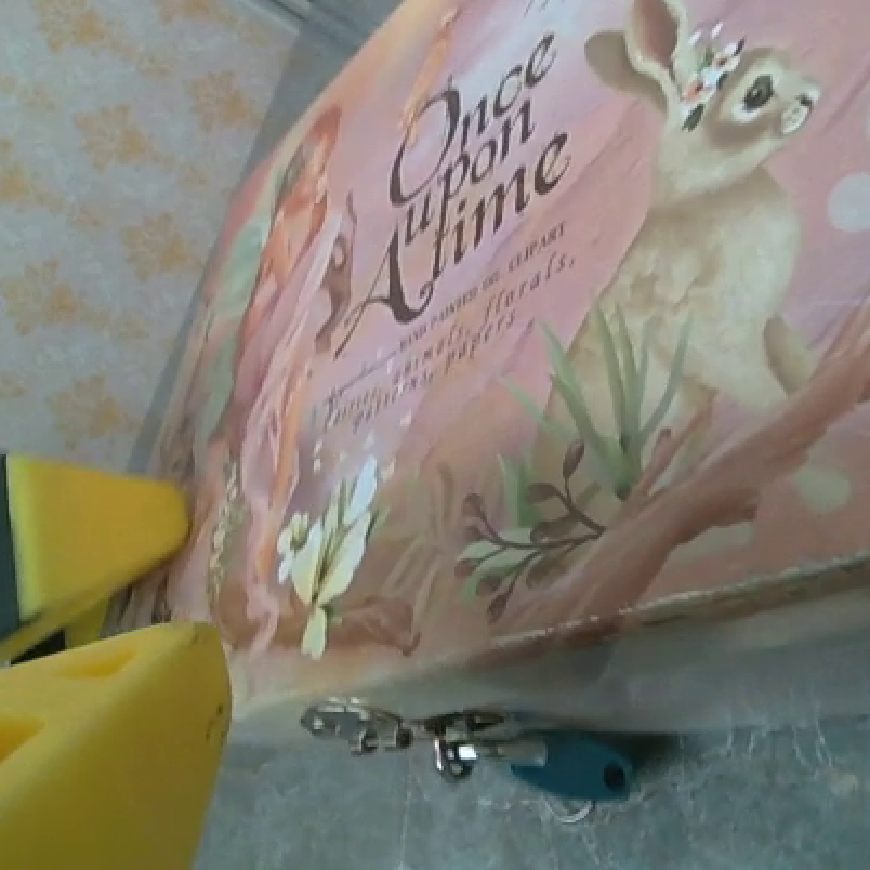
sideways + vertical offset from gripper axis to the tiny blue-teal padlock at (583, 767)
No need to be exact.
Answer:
0 cm to the right, 8 cm down
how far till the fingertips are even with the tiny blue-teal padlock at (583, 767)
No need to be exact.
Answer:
5 cm
